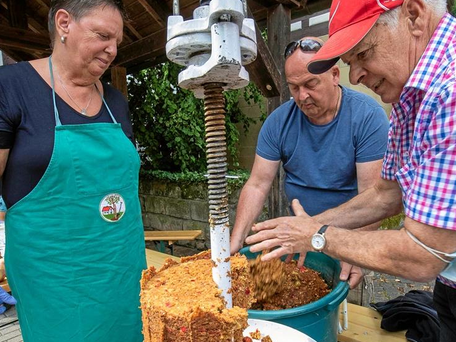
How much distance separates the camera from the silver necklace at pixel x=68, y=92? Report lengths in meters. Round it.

around 1.14 m

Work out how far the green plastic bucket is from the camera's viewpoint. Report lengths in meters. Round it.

around 1.06 m

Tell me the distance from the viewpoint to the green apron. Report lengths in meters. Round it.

around 1.12 m

